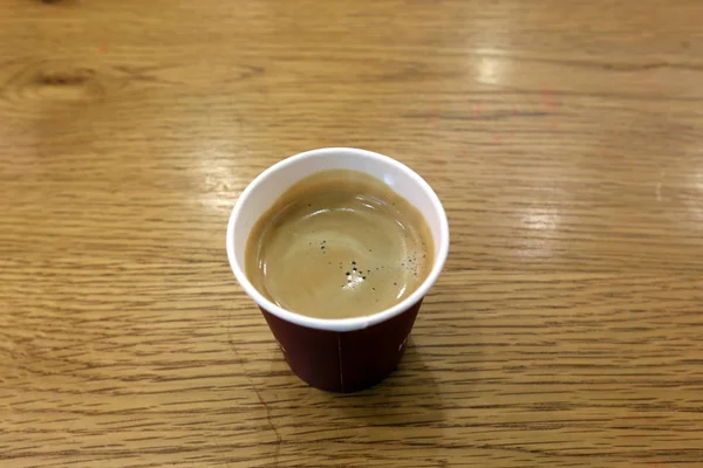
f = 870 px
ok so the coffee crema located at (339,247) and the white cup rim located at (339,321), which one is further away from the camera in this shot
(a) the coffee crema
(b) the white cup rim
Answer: (a)
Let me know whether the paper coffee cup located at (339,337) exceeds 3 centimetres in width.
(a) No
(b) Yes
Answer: (b)
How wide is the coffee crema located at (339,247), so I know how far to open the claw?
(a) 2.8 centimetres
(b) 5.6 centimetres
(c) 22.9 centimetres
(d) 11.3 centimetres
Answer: (b)
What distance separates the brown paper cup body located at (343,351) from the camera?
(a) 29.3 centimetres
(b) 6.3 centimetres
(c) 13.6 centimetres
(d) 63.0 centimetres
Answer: (a)
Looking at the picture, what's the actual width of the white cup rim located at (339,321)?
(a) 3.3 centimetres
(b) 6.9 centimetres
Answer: (b)
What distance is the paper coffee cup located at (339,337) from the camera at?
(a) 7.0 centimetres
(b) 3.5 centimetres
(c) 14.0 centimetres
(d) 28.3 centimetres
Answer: (d)
